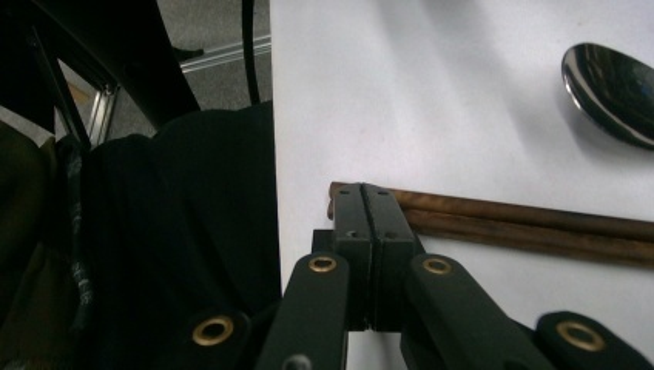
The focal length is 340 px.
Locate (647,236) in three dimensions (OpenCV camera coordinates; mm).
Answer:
(77, 12, 81)

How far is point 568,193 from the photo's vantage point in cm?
10.0

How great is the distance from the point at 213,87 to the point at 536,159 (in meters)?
1.104

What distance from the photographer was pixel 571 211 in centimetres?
8.6

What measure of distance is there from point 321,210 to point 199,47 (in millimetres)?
1255

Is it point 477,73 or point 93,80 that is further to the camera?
point 93,80

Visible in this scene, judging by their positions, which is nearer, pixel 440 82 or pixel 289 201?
pixel 289 201

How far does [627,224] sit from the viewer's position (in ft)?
0.269

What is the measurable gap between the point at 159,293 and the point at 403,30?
18.9 cm

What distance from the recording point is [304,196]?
0.349ft

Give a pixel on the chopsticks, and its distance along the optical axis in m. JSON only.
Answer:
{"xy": [523, 224], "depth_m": 0.088}

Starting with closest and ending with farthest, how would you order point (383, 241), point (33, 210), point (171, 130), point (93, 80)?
point (383, 241) → point (33, 210) → point (171, 130) → point (93, 80)

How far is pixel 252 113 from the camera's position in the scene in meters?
0.242

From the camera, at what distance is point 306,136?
0.440 feet

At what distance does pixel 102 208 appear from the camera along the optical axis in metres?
0.214

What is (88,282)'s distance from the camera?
0.574ft

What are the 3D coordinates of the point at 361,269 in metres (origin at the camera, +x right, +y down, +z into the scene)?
(0.007, 0.018, 0.072)

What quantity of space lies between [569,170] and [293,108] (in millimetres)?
102
